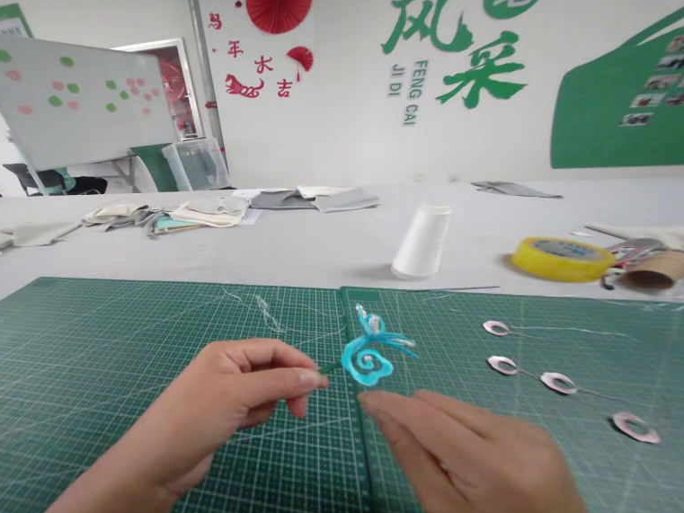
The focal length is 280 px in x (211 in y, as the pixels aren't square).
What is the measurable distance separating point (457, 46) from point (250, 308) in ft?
10.393

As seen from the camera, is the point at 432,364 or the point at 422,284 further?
the point at 422,284

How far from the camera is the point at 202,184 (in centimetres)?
224.7

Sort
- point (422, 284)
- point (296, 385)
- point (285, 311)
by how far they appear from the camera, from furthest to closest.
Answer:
1. point (422, 284)
2. point (285, 311)
3. point (296, 385)

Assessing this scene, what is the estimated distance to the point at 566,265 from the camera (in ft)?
1.996

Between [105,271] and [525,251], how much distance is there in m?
0.840

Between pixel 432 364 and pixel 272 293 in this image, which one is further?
pixel 272 293

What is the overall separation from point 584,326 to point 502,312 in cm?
8.8

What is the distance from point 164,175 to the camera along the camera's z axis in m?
2.074

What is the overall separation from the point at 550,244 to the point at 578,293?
5.36 inches

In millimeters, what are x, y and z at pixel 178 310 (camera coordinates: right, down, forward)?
(-256, 119, 404)

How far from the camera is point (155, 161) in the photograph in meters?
1.983

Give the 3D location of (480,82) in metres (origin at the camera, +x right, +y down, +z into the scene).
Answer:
(1.149, -1.983, 2.675)

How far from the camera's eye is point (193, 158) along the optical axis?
82.73 inches

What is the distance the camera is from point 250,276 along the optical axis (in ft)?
1.671

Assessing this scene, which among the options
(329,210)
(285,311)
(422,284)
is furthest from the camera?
(329,210)

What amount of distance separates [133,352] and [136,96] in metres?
2.867

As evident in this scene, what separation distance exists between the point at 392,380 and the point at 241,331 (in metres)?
0.194

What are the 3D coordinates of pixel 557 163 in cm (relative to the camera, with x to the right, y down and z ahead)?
(220.9, -135.3, 370.9)

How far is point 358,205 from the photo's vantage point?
907 millimetres

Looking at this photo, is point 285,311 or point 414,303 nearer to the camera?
point 285,311

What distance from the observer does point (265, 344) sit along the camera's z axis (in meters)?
0.195

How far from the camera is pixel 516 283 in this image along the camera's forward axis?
0.577 metres
